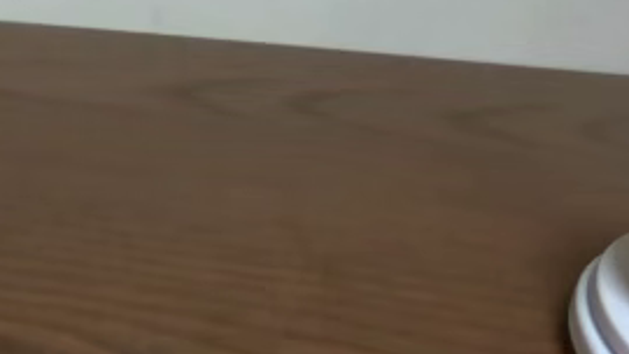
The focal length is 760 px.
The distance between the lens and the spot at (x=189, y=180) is 17.0 inches.
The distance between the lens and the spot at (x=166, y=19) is 23.5 inches.
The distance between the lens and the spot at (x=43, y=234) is 14.6 inches.
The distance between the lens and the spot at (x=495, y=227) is 17.3 inches.
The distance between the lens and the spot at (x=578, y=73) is 25.4 inches.
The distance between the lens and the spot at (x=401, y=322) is 14.2 inches.
